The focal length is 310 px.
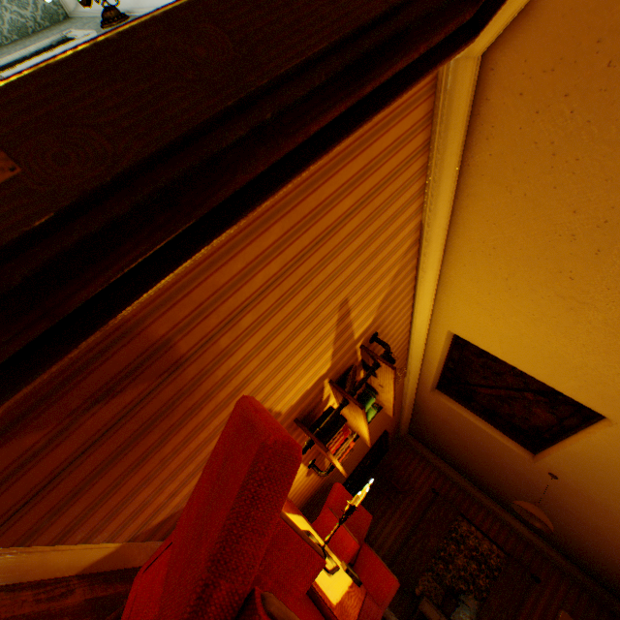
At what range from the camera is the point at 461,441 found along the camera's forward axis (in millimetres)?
5715

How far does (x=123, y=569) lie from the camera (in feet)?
5.85

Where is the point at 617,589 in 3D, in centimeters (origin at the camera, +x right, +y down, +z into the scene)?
(532, 484, 536)

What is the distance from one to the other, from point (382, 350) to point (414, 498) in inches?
224

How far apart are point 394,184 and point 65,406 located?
1.92 meters

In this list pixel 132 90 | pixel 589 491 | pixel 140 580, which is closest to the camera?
pixel 132 90

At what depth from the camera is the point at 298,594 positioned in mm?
1528

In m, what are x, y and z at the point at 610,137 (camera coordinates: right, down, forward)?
(1.47, -0.84, 1.51)

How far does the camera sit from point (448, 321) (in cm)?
347

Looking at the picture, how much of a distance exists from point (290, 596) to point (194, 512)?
2.58ft

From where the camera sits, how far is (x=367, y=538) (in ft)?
21.5

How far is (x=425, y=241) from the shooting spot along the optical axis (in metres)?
2.59

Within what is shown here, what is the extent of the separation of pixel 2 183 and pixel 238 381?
1.42 meters

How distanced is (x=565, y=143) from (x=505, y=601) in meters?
7.99

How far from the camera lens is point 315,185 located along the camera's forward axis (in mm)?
1402

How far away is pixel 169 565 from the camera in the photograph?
1139 mm

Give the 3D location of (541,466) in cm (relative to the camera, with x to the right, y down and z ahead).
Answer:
(318, 215, 427)

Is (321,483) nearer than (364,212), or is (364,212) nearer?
(364,212)

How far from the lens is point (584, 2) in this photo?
129cm

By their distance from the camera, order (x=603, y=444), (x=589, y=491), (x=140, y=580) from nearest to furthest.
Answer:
(x=140, y=580)
(x=603, y=444)
(x=589, y=491)

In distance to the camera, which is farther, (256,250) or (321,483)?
(321,483)

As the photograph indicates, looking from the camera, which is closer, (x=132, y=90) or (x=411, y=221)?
(x=132, y=90)

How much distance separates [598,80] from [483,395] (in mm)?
4024
